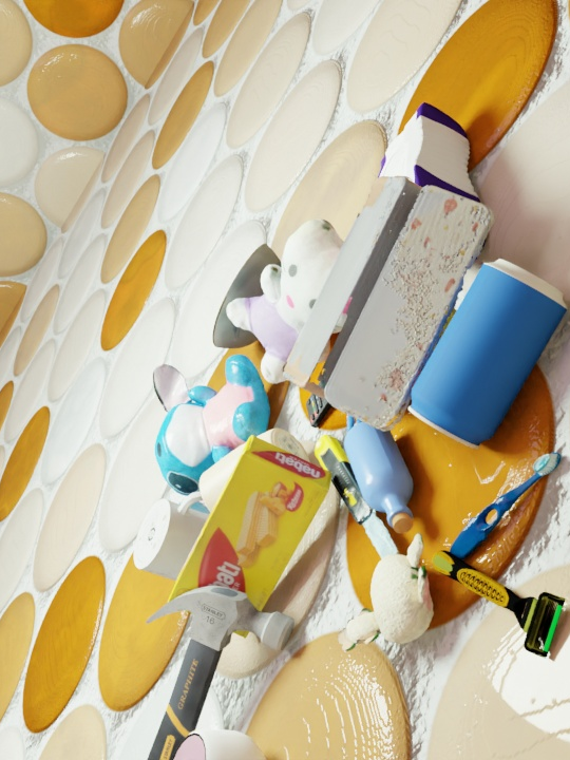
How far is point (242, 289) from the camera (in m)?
1.23
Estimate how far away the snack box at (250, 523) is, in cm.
98.2
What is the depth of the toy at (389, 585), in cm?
80.0
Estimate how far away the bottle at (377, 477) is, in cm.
88.7
